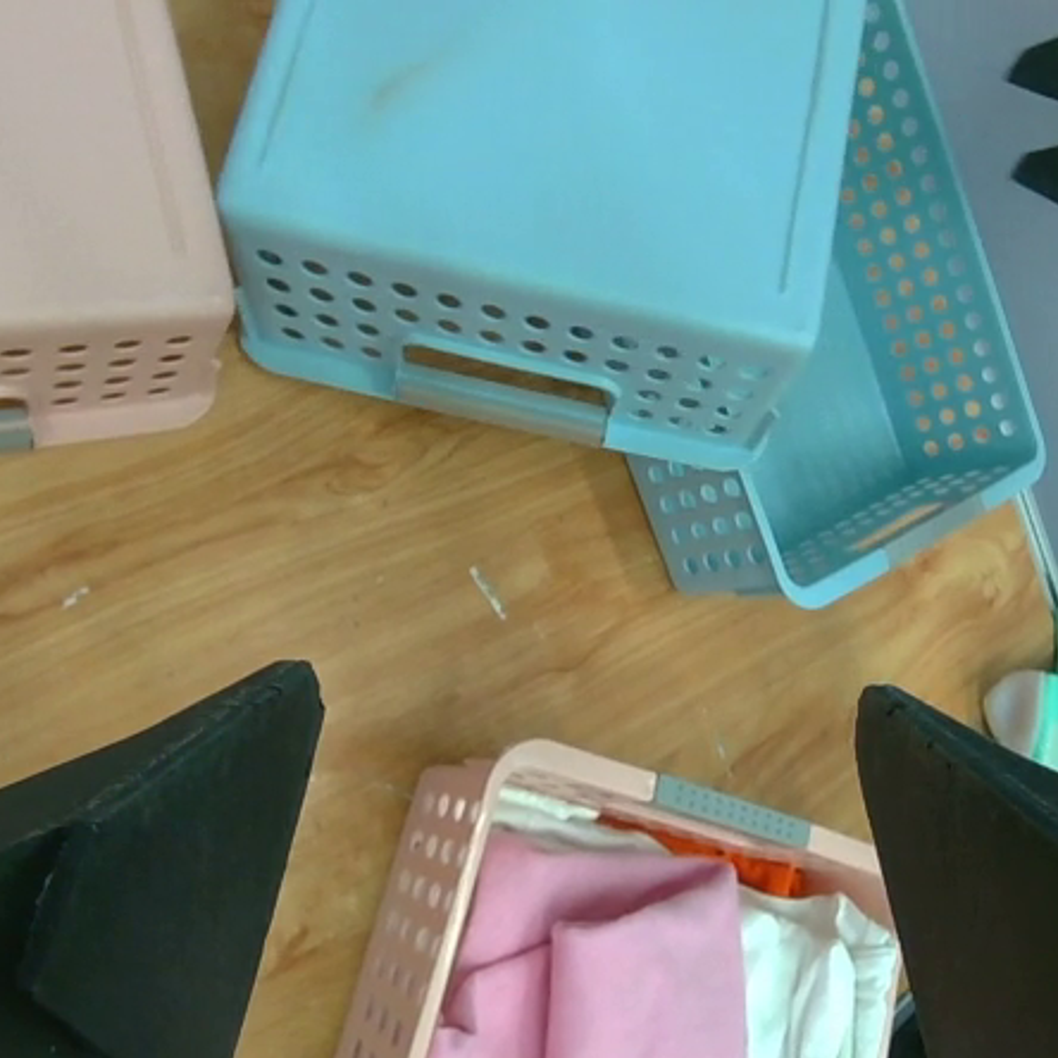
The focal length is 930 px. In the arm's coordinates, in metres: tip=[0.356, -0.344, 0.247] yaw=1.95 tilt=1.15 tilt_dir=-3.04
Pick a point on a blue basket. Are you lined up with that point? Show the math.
Blue basket: pixel (580, 191)
Spot straight below the gripper: (262, 729)
Gap right in the picture ≈ 0.052 m
Gap up in the picture ≈ 0.166 m
Picture right, in the arm's axes = (cos(yaw), sin(yaw)) = (cos(1.95), sin(1.95)) = (-0.370, 0.929)
Picture up, in the arm's axes = (-sin(yaw), cos(yaw)) = (-0.929, -0.370)
Move = gap right * picture right + gap up * picture up = 0.052 * (-0.370, 0.929) + 0.166 * (-0.929, -0.370) = (-0.173, -0.013) m
Goal = tip + move = (0.356, -0.344) + (-0.173, -0.013) = (0.183, -0.357) m
Length of the move = sqrt((-0.173)^2 + (-0.013)^2) = 0.173 m
Lined up (within 0.02 m)? 0.173 >= 0.02, so no
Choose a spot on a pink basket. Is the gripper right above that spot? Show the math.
Pink basket: pixel (399, 994)
Spot straight below the gripper: (262, 729)
Gap right in the picture ≈ 0.044 m
Gap up in the picture ≈ -0.087 m
Picture right, in the arm's axes = (cos(yaw), sin(yaw)) = (cos(1.95), sin(1.95)) = (-0.370, 0.929)
Picture up, in the arm's axes = (-sin(yaw), cos(yaw)) = (-0.929, -0.370)
Move = gap right * picture right + gap up * picture up = 0.044 * (-0.370, 0.929) + (-0.087) * (-0.929, -0.370) = (0.065, 0.073) m
Goal = tip + move = (0.356, -0.344) + (0.065, 0.073) = (0.421, -0.271) m
Length of the move = sqrt(0.065^2 + 0.073^2) = 0.098 m
Lined up (within 0.02 m)? 0.098 >= 0.02, so no
